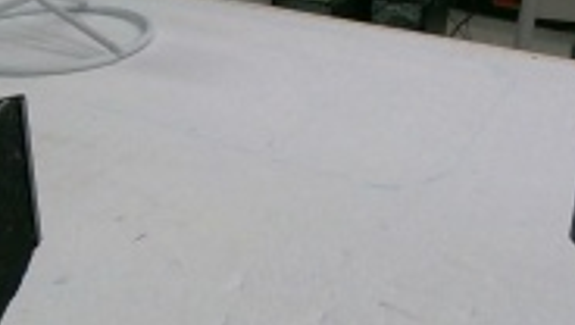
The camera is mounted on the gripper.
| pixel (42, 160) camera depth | 28.0 centimeters |
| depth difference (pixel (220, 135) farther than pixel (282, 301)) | 9.7 centimeters |
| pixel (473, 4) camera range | 279.2 centimeters |
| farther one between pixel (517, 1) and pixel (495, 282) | pixel (517, 1) |
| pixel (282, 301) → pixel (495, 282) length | 6.7 centimeters |
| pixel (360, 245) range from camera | 23.6 centimeters |
